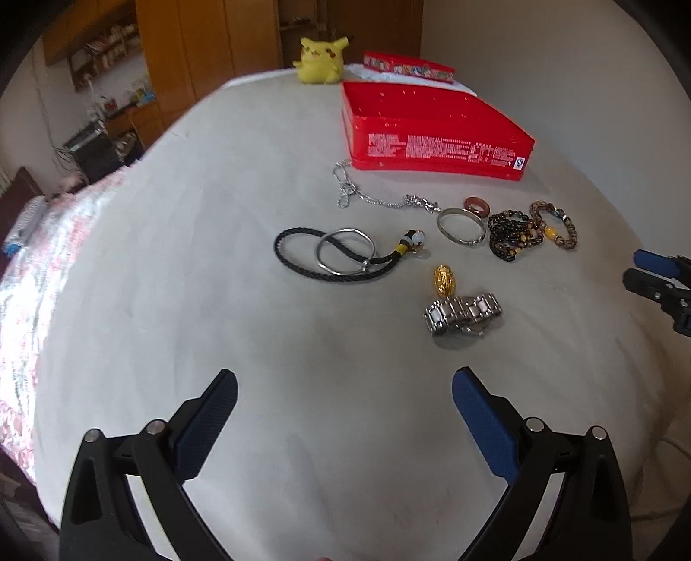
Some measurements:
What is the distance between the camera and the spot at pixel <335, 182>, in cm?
approximately 26 cm
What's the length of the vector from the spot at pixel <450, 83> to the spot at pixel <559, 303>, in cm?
approximately 83 cm
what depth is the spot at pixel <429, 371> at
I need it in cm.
approximately 15 cm
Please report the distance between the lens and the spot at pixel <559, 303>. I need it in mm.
approximately 178 mm
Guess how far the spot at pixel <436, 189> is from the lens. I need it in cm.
approximately 26 cm
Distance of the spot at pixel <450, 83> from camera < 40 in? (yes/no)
yes
